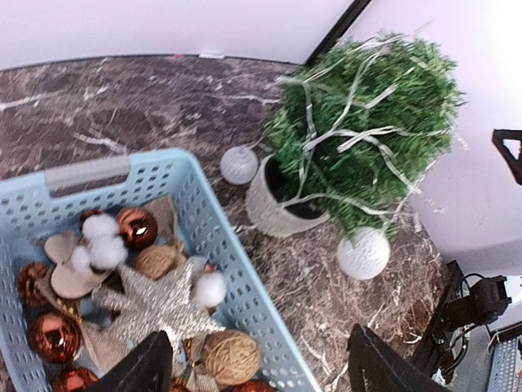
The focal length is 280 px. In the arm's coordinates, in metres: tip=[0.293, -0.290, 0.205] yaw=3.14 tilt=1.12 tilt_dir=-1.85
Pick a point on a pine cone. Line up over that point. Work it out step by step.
Pine cone: pixel (33, 271)
Going straight down, the gripper lands at: (161, 356)
Gap right in the image ≈ -0.133 m
Gap up in the image ≈ 0.047 m
Image right, in the arm's axes = (cos(yaw), sin(yaw)) = (cos(3.14), sin(3.14)) = (-1.000, 0.002)
Image up, in the arm's axes = (-sin(yaw), cos(yaw)) = (-0.002, -1.000)
Move = gap right × image right + gap up × image up = -0.133 × (-1.000, 0.002) + 0.047 × (-0.002, -1.000) = (0.133, -0.047) m
Goal = tip + move = (0.293, -0.290) + (0.133, -0.047) = (0.426, -0.337) m
Length of the move = √(0.133² + (-0.047)²) = 0.141 m
Lined up before moving (within 0.02 m)? 0.141 ≥ 0.02, so no
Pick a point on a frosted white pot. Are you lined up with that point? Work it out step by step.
Frosted white pot: pixel (272, 220)
Going straight down, the gripper lands at: (161, 356)
Gap right in the image ≈ 0.107 m
Gap up in the image ≈ 0.166 m
Image right, in the arm's axes = (cos(yaw), sin(yaw)) = (cos(3.14), sin(3.14)) = (-1.000, 0.002)
Image up, in the arm's axes = (-sin(yaw), cos(yaw)) = (-0.002, -1.000)
Move = gap right × image right + gap up × image up = 0.107 × (-1.000, 0.002) + 0.166 × (-0.002, -1.000) = (-0.107, -0.166) m
Goal = tip + move = (0.293, -0.290) + (-0.107, -0.166) = (0.186, -0.456) m
Length of the move = √((-0.107)² + (-0.166)²) = 0.197 m
Lined up (within 0.02 m)? 0.197 ≥ 0.02, so no
